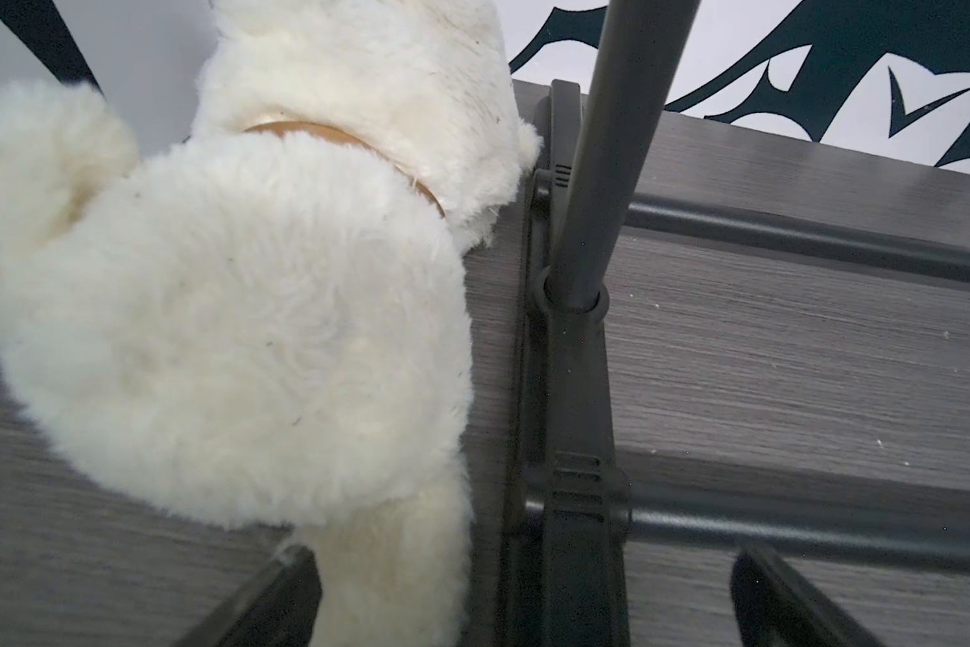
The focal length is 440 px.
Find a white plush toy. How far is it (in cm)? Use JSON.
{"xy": [217, 299], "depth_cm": 9.1}
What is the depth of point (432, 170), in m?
0.17
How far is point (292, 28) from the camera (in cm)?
13.9
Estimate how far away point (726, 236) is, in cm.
24.8
